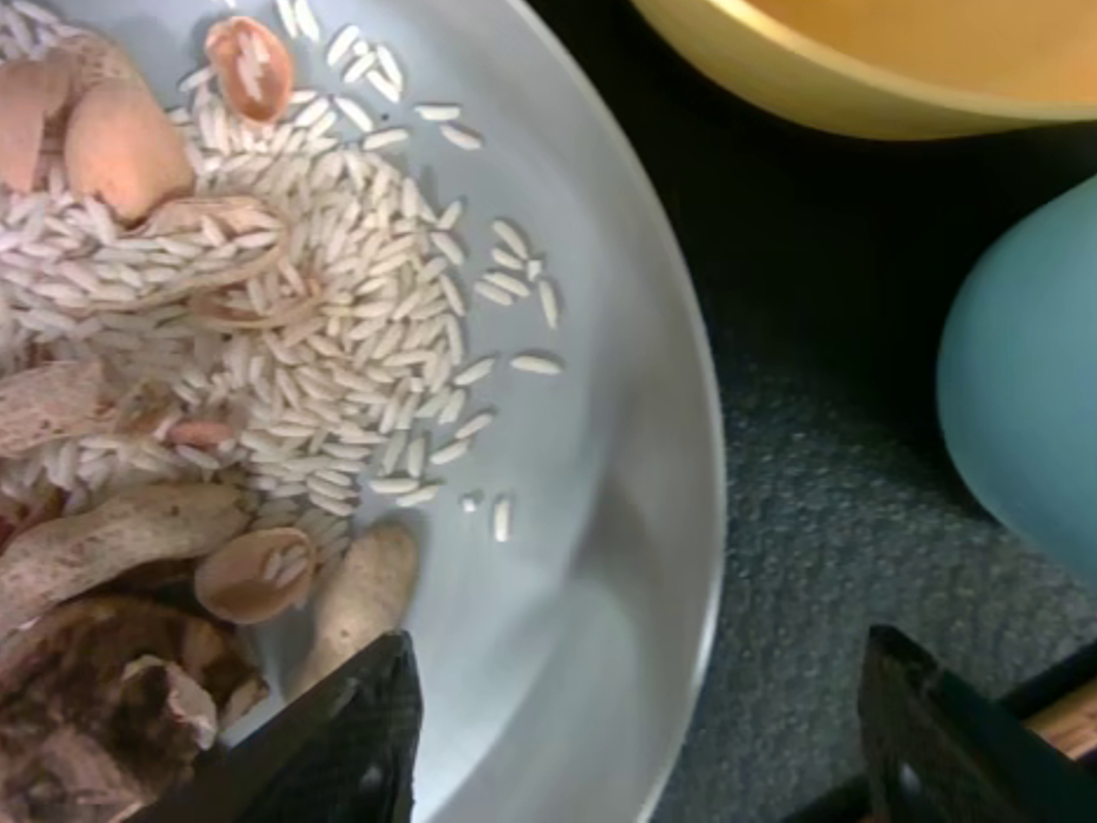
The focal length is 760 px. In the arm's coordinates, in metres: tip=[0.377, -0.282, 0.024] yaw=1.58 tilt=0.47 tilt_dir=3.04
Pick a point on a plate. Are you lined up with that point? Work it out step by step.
Plate: at (563, 615)
Going straight down, the gripper lands at: (633, 635)
Error right in the image ≈ -0.011 m
Error up in the image ≈ 0.000 m
Image right, in the arm's axes = (cos(yaw), sin(yaw)) = (cos(1.58), sin(1.58)) = (-0.009, 1.000)
Image up, in the arm's axes = (-sin(yaw), cos(yaw)) = (-1.000, -0.009)
Move = error right × image right + error up × image up = -0.011 × (-0.009, 1.000) + 0.000 × (-1.000, -0.009) = (0.000, -0.011) m
Goal = tip + move = (0.377, -0.282) + (0.000, -0.011) = (0.377, -0.293) m
Distance to move = √(0.000² + (-0.011)²) = 0.011 m
Lined up (within 0.02 m)? 0.011 < 0.02, so yes
